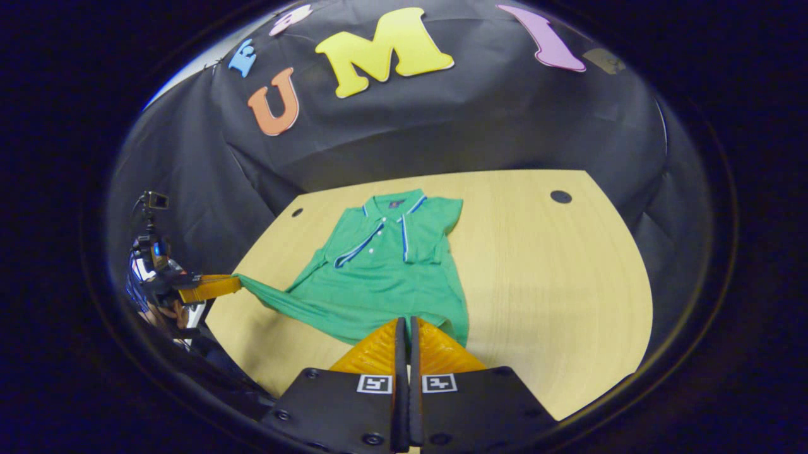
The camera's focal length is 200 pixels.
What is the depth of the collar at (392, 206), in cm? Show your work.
Physical size ≈ 16.7 cm
Edges: (363, 211), (422, 202)
Size in pixels = √((422 - 363)² + (211 - 202)²) = 60 px
Distance from the camera = focal length · physical size / size in pixels = 200 · 16.7 / 60 = 55.7 cm
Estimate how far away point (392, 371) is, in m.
0.072
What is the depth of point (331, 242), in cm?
48.1
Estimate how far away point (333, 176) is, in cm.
71.2
